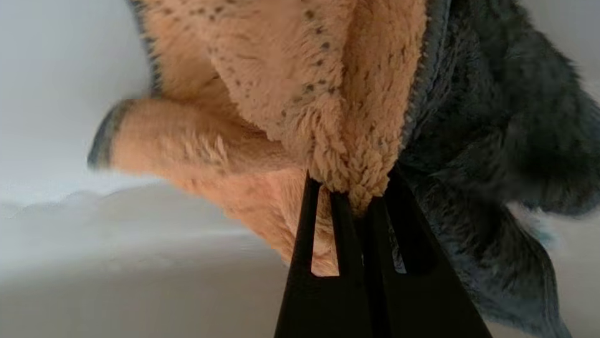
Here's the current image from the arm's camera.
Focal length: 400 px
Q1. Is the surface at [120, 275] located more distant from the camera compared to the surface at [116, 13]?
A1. Yes.

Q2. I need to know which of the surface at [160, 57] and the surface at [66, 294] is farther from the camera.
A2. The surface at [66, 294] is the farther one.

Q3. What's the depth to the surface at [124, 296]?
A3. Close to 205 millimeters.

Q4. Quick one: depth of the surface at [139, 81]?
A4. It's about 144 millimeters away.

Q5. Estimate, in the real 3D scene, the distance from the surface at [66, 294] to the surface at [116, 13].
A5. Somewhere around 144 millimeters.

